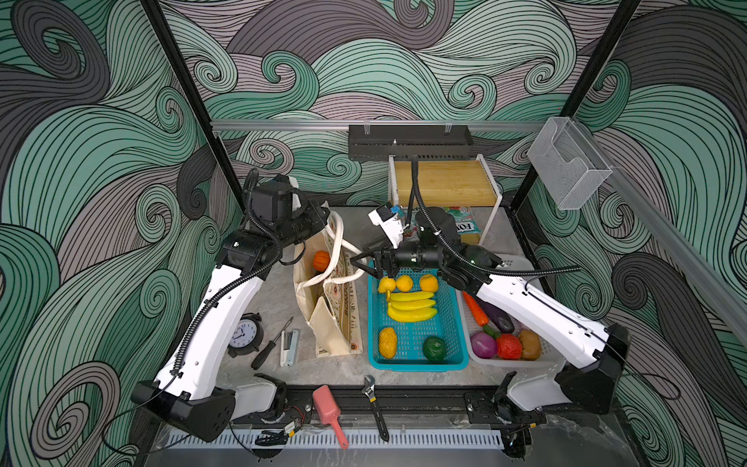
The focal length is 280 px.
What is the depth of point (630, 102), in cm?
73.4
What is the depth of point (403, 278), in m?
0.960
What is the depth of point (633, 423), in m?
0.725
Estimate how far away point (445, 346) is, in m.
0.822
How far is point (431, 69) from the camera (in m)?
0.851
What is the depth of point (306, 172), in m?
1.158
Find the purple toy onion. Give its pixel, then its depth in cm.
(484, 345), 79.7 cm
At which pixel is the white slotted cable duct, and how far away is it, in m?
(360, 439), 0.707 m
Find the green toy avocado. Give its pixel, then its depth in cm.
(434, 348), 80.5 cm
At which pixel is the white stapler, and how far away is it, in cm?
(289, 340), 84.5 cm
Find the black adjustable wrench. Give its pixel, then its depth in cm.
(369, 388), 77.5 cm
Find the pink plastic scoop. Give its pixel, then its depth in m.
(327, 407), 0.732 m
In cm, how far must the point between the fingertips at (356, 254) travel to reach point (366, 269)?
6.2
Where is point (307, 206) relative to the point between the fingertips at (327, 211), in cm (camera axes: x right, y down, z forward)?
-2.5, -0.4, -10.5
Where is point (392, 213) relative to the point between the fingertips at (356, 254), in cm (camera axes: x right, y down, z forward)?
7.5, -8.8, -7.2
